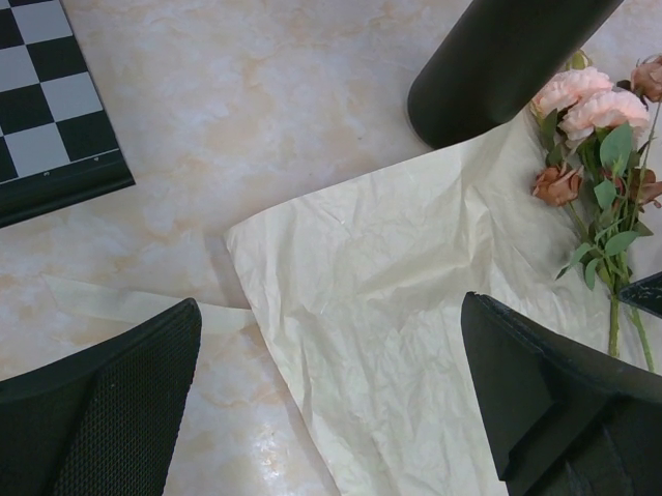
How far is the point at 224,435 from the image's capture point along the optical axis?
34.1cm

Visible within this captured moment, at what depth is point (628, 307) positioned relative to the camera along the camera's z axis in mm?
440

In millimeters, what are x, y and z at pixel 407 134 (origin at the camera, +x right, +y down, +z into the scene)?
(76, -113, 445)

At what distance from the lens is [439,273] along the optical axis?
0.410m

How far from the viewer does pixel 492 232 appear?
0.426 metres

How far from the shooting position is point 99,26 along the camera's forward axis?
40.9 cm

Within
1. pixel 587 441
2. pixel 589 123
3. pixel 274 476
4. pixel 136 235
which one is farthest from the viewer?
pixel 589 123

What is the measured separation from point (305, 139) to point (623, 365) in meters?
0.366

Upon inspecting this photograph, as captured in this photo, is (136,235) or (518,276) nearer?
(136,235)

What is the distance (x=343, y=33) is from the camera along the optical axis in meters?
0.463

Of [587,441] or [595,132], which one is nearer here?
[587,441]

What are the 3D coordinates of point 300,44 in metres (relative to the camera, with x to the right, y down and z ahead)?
(-0.030, -0.205, 0.448)

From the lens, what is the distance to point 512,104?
0.368 m

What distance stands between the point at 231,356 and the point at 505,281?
0.827 ft

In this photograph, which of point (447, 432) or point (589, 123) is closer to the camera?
point (447, 432)

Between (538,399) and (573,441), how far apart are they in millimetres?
14

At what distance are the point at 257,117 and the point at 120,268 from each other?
180 millimetres

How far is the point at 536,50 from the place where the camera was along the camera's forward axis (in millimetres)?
312

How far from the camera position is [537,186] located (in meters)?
0.435

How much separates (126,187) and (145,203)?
0.067 ft

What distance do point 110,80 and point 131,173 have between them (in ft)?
0.317

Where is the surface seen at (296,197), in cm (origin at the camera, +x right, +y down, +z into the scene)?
(-2.8, -4.1, 36.7)

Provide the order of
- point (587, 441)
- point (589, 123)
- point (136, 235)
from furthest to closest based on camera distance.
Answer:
point (589, 123), point (136, 235), point (587, 441)
